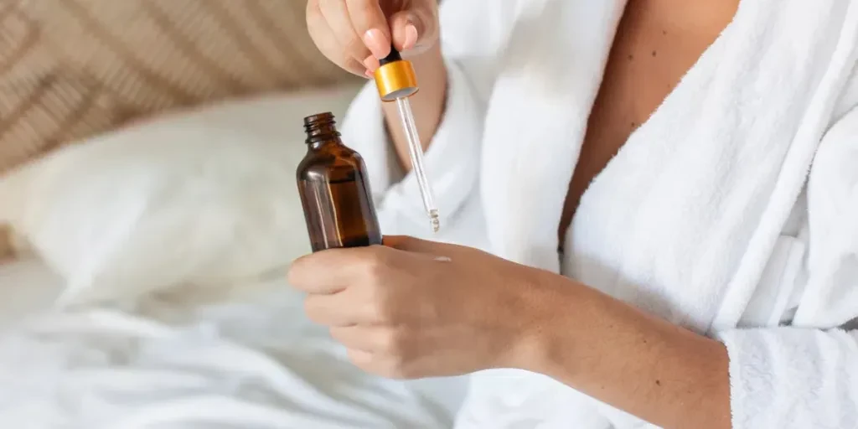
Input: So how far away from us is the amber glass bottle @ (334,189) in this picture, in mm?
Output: 495 mm.
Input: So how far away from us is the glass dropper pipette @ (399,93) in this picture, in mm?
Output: 490 mm.
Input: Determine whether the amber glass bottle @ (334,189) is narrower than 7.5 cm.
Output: Yes.
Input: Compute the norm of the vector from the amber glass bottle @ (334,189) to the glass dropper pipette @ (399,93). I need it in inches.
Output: 2.4 in.
